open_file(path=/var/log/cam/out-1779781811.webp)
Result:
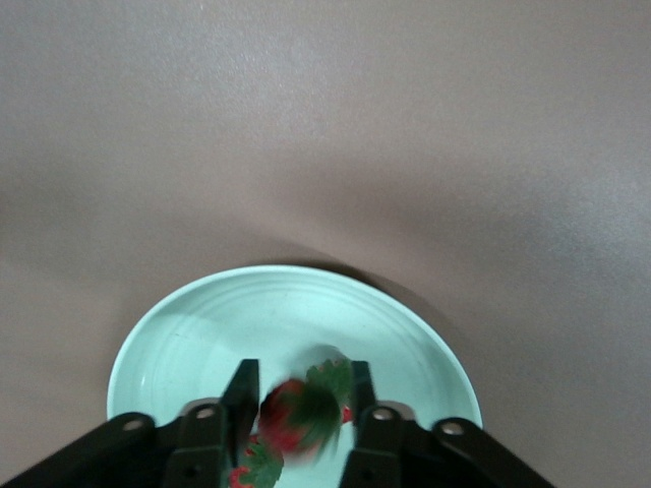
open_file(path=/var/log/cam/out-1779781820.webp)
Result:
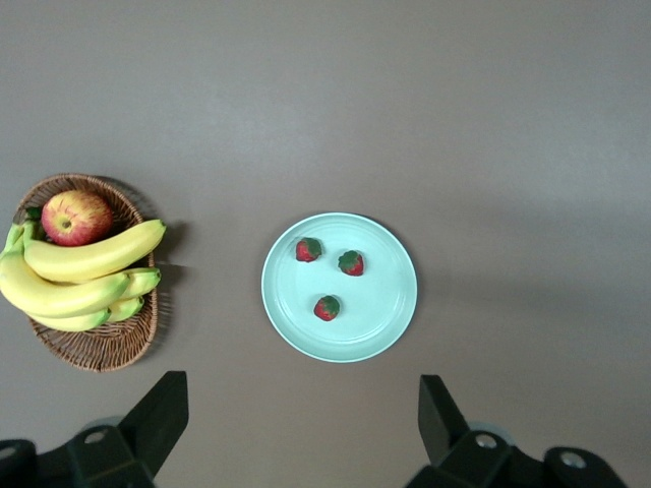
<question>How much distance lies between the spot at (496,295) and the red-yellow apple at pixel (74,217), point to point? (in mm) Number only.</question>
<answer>535</answer>
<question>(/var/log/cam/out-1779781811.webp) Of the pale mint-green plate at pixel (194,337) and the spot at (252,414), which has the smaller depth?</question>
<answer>spot at (252,414)</answer>
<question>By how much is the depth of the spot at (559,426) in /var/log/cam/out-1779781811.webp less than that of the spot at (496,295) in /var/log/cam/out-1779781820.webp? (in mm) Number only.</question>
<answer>285</answer>
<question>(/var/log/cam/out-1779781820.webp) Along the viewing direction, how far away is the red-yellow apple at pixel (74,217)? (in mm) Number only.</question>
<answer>475</answer>
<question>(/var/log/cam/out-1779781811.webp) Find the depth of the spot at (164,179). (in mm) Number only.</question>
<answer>202</answer>
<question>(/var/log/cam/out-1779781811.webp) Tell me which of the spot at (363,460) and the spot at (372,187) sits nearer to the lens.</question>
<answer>spot at (363,460)</answer>
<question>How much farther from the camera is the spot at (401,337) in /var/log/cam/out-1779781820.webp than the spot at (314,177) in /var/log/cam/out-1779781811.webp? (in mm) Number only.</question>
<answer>337</answer>
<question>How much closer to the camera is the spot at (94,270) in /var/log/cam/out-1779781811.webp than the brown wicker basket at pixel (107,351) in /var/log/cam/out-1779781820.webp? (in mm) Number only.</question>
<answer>354</answer>
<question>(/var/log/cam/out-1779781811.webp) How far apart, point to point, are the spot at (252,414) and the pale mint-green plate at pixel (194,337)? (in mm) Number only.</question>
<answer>83</answer>
